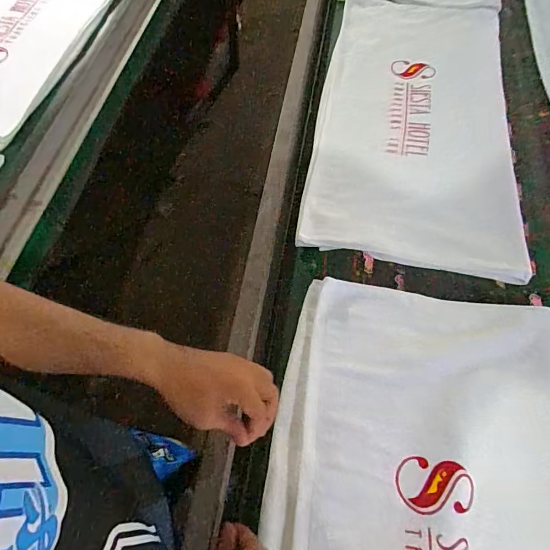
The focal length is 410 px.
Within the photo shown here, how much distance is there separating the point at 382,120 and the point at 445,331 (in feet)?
1.456

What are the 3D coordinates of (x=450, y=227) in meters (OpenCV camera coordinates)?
(0.288, -0.079, 0.668)

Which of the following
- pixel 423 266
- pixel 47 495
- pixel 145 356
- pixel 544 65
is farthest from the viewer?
pixel 544 65

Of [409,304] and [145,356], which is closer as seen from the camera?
[145,356]

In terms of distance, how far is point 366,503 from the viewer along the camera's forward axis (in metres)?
0.464

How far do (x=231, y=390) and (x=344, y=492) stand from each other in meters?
0.184

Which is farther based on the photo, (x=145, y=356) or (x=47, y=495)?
(x=145, y=356)

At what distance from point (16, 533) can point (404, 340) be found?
0.464m

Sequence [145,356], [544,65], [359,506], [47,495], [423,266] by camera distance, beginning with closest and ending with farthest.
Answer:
[47,495], [145,356], [359,506], [423,266], [544,65]

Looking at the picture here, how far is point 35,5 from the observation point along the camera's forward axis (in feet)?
3.184

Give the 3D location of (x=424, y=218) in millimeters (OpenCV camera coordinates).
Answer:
(250, -94, 679)

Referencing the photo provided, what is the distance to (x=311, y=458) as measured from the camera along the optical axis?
1.608 feet

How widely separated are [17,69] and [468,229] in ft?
4.249

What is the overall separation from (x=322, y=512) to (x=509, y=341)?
0.340m

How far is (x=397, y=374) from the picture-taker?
0.533 metres

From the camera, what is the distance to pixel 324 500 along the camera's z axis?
46.5cm

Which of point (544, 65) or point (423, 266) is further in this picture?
point (544, 65)

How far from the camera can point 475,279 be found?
62.7 cm

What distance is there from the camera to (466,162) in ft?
2.415

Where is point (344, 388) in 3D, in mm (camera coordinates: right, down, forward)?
(90, 147, 529)

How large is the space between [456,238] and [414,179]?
13.6cm

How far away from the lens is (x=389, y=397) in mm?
519

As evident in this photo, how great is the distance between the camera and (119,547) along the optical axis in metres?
0.303
